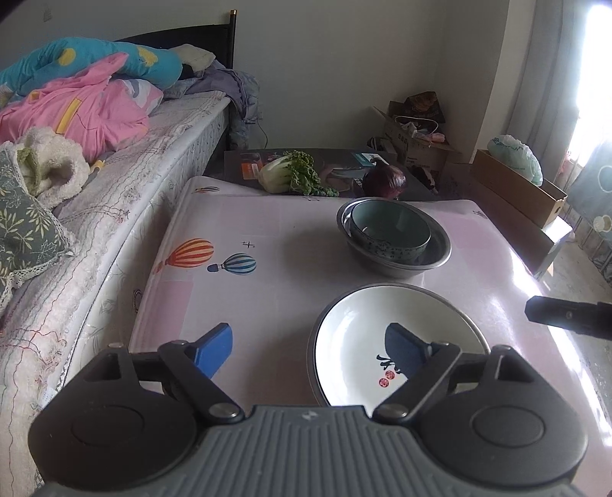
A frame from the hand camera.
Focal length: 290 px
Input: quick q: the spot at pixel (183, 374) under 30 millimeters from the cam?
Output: No
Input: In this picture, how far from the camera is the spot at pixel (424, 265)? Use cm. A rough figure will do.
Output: Approx. 34 centimeters
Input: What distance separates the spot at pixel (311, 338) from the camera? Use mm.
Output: Approx. 256 millimeters
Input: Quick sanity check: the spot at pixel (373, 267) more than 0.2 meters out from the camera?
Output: Yes
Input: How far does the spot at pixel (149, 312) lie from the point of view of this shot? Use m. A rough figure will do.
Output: Approx. 0.30 meters
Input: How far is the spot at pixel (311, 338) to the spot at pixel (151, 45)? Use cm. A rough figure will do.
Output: Approx. 188 centimeters
